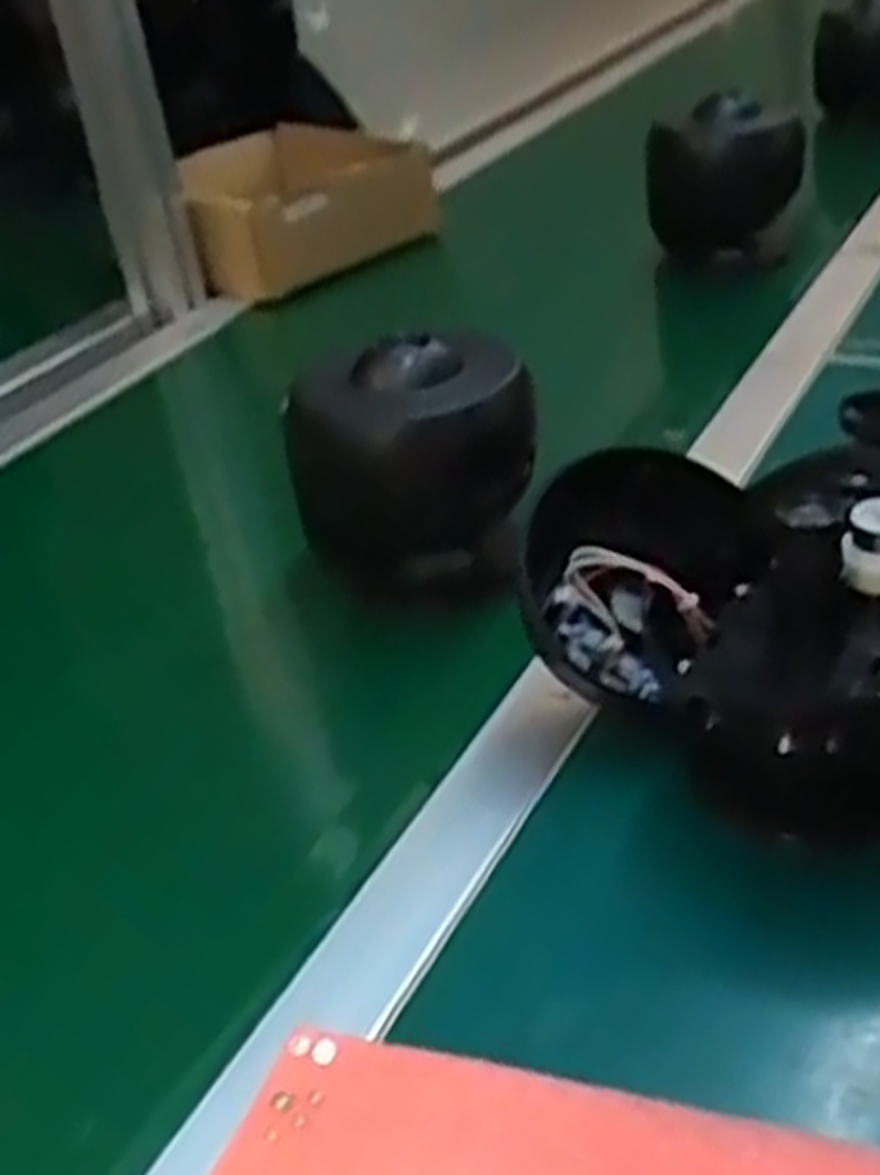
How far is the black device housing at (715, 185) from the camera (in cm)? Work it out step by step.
Edges: (728, 91), (727, 251)
Physical size ≈ 12.5 cm
Size in the image = √((728 - 727)² + (251 - 91)²) = 160 px
Focal length ≈ 1370 px
Depth = focal length × physical size / size in the image = 1370 × 12.5 / 160 = 107.0 cm
